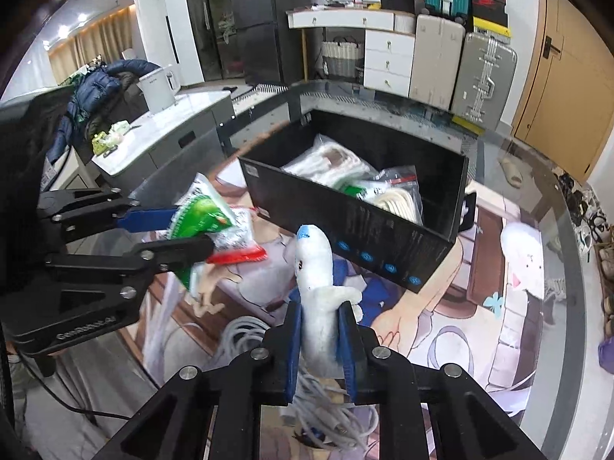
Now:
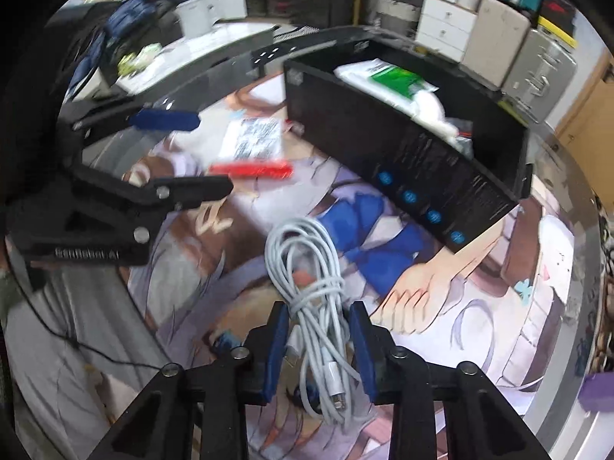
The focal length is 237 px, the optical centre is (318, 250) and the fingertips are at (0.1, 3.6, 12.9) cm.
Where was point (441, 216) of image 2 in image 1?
[395, 267]
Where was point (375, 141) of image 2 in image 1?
[327, 219]
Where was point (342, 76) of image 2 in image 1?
[290, 164]
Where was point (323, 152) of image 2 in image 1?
[288, 231]
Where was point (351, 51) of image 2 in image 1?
[297, 127]
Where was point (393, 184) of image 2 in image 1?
[351, 250]
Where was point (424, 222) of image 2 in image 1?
[385, 274]
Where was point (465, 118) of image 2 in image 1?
[408, 164]
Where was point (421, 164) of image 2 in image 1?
[368, 231]
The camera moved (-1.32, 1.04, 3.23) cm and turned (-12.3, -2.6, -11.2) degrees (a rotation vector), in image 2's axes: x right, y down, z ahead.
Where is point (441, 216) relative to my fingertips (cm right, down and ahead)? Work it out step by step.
In image 1: (395, 267)
Lens distortion: too large to triangulate
Depth ~ 13.9 cm
Right of the camera ~ 8.0 cm
Down from the camera ~ -2.3 cm
Offset = (right, down, depth) - fingertips = (8.0, -2.3, 13.9) - (0.1, 3.6, 12.9) = (7.9, -5.9, 1.0) cm
Is that point where the fingertips would close? no
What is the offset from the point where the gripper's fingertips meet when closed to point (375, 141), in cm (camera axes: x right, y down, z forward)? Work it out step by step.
In image 1: (327, 219)
Lens distortion: too large to triangulate
Depth ~ 13.4 cm
Right of the camera ~ 3.6 cm
Down from the camera ~ -6.9 cm
Offset = (right, down, depth) - fingertips = (3.6, -6.9, 13.4) - (0.1, 3.6, 12.9) = (3.5, -10.5, 0.5) cm
Is that point where the fingertips would close? no
